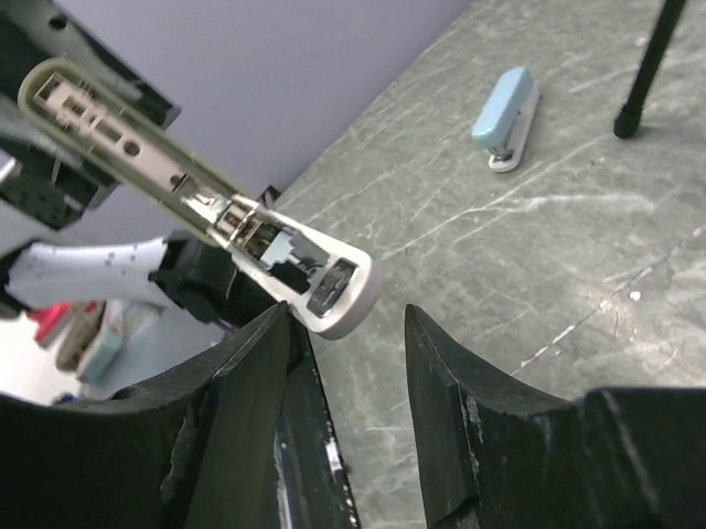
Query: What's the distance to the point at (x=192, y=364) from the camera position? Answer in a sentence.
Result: Looking through the camera, the point at (x=192, y=364) is about 93 millimetres away.
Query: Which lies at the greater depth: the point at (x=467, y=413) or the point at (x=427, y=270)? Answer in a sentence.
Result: For the point at (x=467, y=413) versus the point at (x=427, y=270), the deeper object is the point at (x=427, y=270).
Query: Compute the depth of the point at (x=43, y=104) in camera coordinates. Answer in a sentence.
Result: The camera's distance to the point at (x=43, y=104) comes out to 181 millimetres.
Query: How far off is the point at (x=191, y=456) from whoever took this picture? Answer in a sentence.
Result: The image puts the point at (x=191, y=456) at a depth of 66 millimetres.
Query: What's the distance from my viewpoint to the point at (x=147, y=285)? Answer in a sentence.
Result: The camera sees the point at (x=147, y=285) at a depth of 456 millimetres.
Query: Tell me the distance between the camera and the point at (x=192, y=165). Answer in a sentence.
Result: The point at (x=192, y=165) lies at roughly 192 millimetres from the camera.
